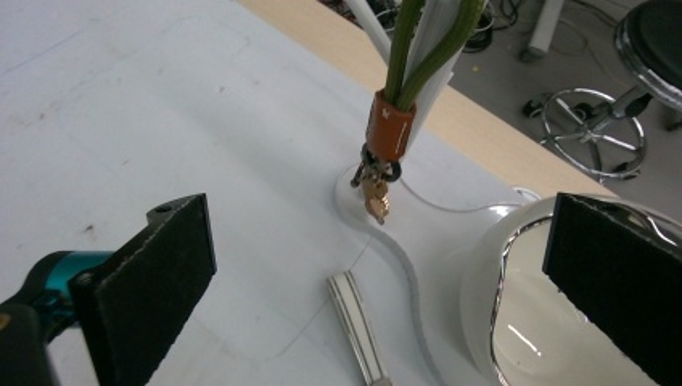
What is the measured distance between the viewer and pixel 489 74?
123.0cm

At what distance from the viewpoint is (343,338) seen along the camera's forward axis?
240 millimetres

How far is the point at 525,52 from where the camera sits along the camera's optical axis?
49.46 inches

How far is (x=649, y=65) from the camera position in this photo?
70.4 centimetres

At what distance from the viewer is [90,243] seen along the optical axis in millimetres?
248

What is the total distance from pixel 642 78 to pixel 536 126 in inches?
16.93

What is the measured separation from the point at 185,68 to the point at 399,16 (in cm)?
26.1

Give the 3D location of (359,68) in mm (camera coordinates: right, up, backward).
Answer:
(21, 131, -365)

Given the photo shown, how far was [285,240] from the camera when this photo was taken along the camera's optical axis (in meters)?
0.264

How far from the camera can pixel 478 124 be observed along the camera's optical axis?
0.355 metres

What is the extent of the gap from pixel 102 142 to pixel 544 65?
4.749 feet

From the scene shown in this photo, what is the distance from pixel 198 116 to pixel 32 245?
0.151 m

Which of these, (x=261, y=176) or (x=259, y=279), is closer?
(x=259, y=279)

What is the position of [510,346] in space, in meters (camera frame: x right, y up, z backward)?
(0.118, -0.105, -0.238)

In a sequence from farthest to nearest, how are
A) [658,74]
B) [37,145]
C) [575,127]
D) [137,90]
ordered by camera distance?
[575,127], [658,74], [137,90], [37,145]

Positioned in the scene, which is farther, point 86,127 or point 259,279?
point 86,127

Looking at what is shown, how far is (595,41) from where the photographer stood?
1374 millimetres

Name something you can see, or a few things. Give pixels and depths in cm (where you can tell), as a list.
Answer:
- mirror (554,320)
- key lanyard (393,121): 16.0 cm
